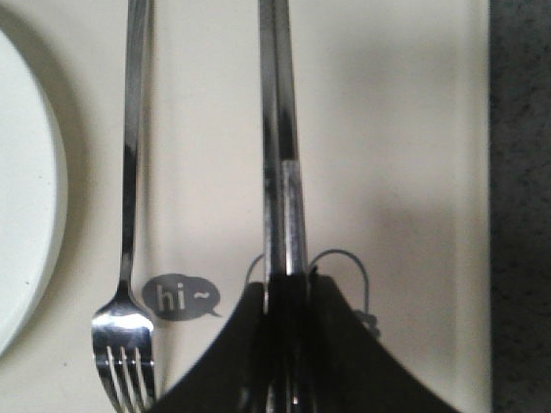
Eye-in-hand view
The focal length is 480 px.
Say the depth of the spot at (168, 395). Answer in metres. 0.072
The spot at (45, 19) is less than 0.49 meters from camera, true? Yes.
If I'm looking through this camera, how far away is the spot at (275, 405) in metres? 0.095
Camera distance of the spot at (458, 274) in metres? 0.173
